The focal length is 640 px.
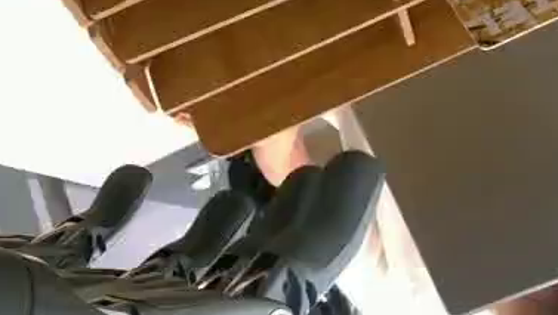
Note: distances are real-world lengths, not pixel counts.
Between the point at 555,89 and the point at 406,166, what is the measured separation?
9.5 centimetres

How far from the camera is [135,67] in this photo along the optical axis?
239 millimetres

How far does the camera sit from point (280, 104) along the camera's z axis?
0.27 meters

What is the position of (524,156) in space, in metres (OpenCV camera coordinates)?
(0.135, -0.001, 0.364)

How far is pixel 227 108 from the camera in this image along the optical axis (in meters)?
0.27

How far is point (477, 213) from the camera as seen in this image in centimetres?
35.8

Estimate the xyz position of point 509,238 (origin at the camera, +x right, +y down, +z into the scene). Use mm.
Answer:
(120, 42, 347)

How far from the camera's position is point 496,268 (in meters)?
0.34

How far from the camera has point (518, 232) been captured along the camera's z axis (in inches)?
13.66

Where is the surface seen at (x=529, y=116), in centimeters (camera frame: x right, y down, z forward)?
(14.1, -2.4, 37.3)

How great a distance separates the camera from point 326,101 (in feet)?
0.88

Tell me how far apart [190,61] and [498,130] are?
0.20 metres

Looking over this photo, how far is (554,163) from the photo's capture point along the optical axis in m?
0.36

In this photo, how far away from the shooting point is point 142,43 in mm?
222
